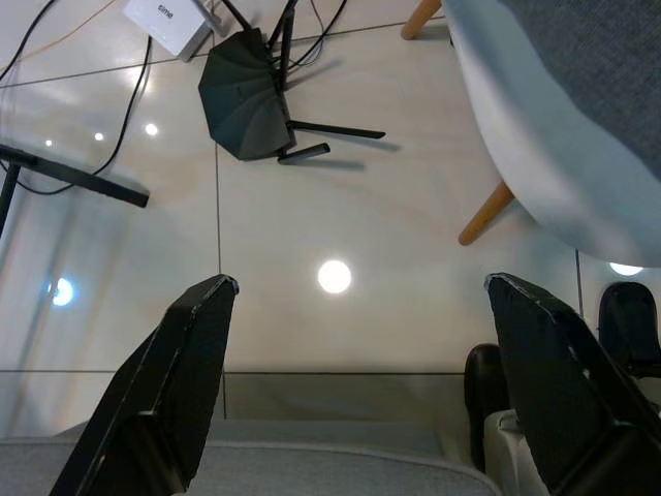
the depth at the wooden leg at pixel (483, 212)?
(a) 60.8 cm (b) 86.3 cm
a
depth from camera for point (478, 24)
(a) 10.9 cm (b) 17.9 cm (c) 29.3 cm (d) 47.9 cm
c
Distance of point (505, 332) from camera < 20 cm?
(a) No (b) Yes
b
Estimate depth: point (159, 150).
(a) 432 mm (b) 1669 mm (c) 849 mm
c
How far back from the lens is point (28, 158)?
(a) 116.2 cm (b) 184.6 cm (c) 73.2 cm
c
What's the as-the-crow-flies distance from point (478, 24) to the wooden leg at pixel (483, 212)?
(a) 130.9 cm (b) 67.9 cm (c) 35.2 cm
c
